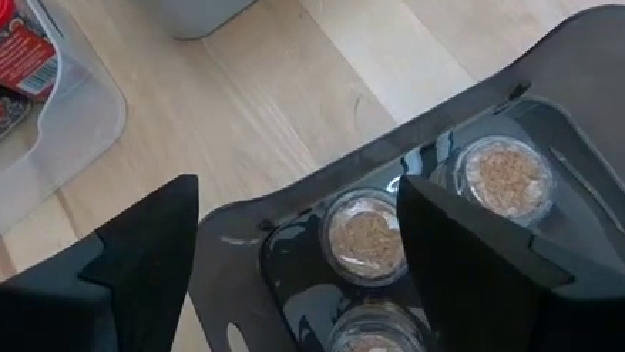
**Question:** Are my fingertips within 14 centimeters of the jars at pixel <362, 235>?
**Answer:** yes

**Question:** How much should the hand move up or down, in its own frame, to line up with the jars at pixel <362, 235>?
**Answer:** down by 6.5 centimeters

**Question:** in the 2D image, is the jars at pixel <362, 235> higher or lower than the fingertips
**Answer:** lower

